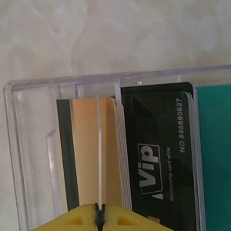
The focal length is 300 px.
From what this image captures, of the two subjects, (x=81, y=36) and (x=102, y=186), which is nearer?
(x=102, y=186)

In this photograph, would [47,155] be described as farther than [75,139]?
Yes

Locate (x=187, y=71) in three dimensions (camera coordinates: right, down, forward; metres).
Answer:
(0.054, -0.033, 0.230)

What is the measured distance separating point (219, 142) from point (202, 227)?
0.045 metres

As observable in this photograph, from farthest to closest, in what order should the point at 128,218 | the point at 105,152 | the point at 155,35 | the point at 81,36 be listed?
the point at 155,35 → the point at 81,36 → the point at 105,152 → the point at 128,218

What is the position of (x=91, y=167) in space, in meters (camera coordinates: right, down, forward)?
(-0.012, 0.026, 0.150)

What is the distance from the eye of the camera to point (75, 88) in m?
0.193

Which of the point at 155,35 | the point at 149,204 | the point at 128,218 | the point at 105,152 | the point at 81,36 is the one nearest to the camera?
the point at 128,218

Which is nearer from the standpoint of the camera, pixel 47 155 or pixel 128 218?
pixel 128 218

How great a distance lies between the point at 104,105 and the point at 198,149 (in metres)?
0.051

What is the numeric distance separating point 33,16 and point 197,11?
12.4 cm

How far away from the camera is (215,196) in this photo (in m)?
0.167

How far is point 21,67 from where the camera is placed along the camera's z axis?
0.590ft

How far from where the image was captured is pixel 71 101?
6.01 inches

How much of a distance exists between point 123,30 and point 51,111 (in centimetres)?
7.4

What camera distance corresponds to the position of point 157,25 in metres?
0.217

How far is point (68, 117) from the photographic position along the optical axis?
15.6 cm

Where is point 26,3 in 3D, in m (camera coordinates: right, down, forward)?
(-0.054, -0.068, 0.179)

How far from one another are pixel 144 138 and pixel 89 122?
0.119ft

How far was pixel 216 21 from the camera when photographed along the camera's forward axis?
23.9 centimetres

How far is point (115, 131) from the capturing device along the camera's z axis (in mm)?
146

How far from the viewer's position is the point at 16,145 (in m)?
0.181

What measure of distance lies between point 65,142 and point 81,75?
0.055 m
